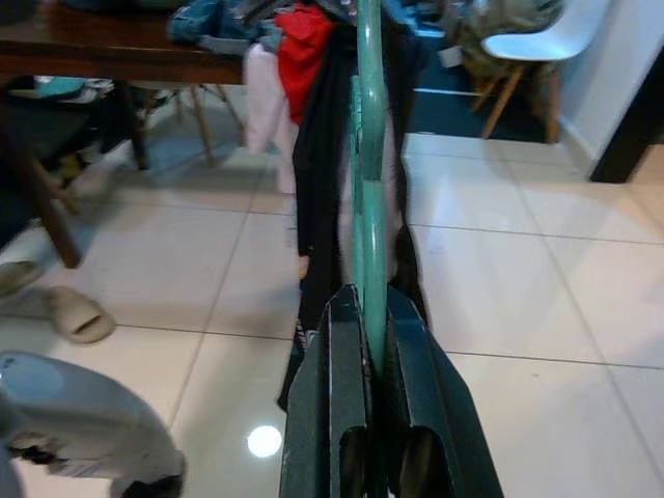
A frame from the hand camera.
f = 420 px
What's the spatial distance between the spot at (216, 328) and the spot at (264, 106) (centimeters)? about 63.5 centimeters
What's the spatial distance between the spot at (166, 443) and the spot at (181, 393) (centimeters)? about 53.6 centimeters
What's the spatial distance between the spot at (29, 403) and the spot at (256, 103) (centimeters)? about 66.9 centimeters
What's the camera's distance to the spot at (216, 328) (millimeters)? about 1174 millimeters
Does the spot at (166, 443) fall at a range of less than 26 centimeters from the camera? no
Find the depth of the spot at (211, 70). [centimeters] about 89.3 centimeters
